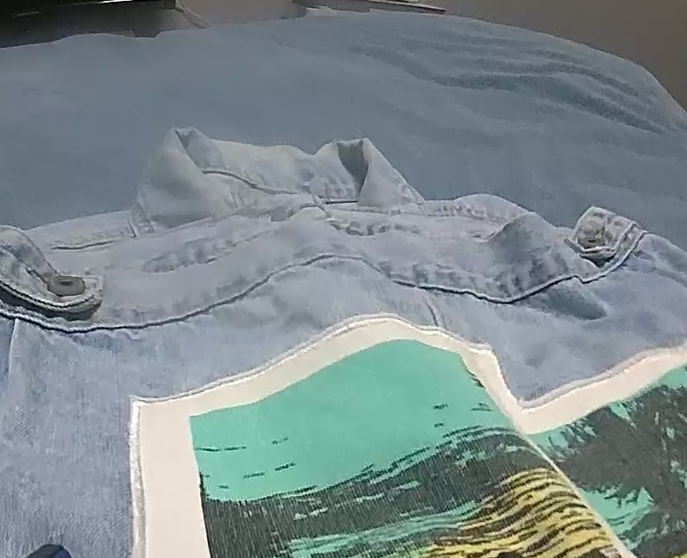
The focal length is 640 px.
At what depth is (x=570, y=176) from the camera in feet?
1.827

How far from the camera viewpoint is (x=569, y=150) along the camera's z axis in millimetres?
628

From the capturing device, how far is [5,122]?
1.765ft

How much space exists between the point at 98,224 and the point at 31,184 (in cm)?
9.6

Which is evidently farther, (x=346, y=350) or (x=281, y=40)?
(x=281, y=40)

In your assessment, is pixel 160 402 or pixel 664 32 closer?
pixel 160 402

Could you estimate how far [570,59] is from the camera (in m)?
0.880

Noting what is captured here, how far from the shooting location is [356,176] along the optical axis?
0.477 meters

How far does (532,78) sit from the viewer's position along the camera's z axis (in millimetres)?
807

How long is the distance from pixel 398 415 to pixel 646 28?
255.4 cm

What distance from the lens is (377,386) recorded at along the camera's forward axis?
0.223m

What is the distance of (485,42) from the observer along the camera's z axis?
0.919m

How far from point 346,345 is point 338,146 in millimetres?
274

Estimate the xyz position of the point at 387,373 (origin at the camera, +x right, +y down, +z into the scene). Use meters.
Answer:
(0.016, 0.033, 0.227)

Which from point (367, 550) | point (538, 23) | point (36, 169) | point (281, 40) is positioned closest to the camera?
point (367, 550)

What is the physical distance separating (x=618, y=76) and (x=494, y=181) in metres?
0.506

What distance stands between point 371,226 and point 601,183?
0.297m

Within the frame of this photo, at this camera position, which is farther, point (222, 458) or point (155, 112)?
point (155, 112)

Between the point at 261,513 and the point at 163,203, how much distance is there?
0.252 m

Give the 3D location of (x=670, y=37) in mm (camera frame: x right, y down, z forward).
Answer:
(1331, -1038, 2253)

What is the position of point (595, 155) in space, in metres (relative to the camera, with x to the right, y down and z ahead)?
(0.261, -0.136, 0.627)

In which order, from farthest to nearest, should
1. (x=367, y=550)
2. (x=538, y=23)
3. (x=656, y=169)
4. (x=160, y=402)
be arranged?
1. (x=538, y=23)
2. (x=656, y=169)
3. (x=160, y=402)
4. (x=367, y=550)

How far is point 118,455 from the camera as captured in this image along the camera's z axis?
8.19 inches
